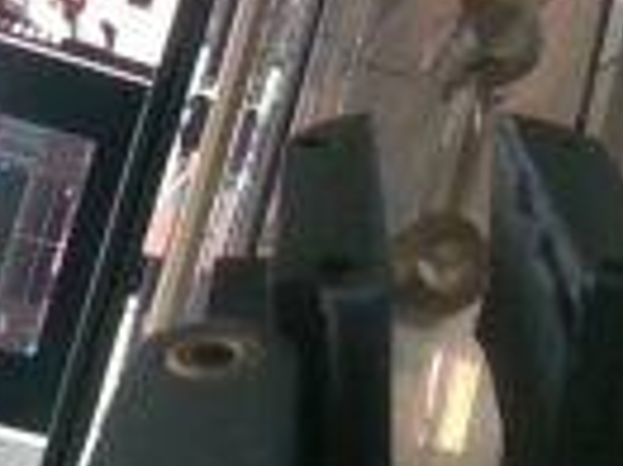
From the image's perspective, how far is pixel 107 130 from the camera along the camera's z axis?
1462mm

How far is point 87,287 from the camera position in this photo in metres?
1.438

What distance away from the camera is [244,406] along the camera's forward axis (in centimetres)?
7.4

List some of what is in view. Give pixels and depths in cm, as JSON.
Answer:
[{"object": "small brass knob", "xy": [439, 259], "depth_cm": 10.0}]

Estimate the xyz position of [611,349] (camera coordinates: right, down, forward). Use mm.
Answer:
(25, 10, 84)

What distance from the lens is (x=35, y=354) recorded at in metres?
1.425

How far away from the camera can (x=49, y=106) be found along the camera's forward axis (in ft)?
4.782

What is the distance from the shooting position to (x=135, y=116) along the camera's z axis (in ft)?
4.815

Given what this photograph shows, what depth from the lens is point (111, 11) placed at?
4.834 ft

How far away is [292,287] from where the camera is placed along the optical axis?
0.085 metres
